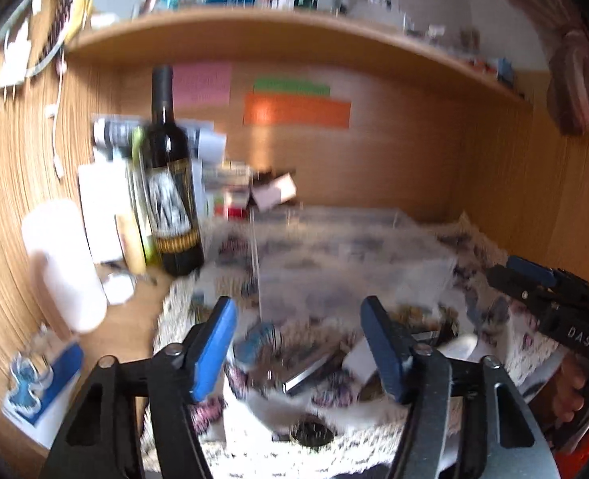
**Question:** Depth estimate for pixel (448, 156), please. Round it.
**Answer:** 0.50 m

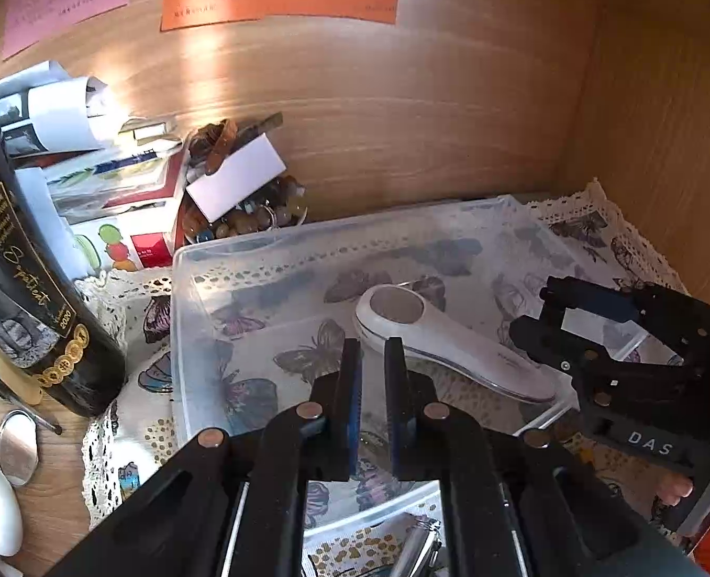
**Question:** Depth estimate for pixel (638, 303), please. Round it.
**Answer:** 0.14 m

